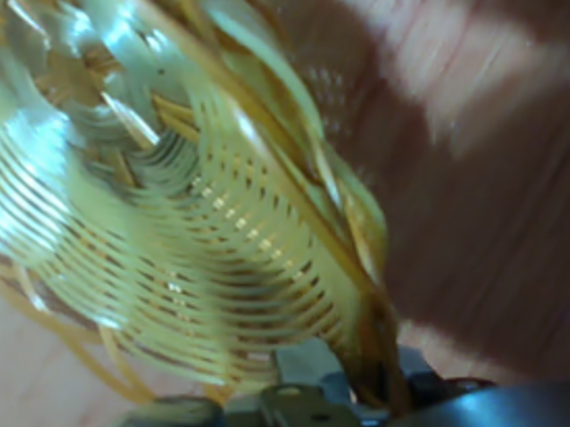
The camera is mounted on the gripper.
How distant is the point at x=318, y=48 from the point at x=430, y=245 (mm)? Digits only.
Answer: 71
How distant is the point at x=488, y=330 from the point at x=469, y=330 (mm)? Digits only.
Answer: 6
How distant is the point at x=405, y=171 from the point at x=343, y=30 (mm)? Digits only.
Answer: 48
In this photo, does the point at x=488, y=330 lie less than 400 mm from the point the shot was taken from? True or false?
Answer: true
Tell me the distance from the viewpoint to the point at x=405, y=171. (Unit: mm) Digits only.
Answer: 294
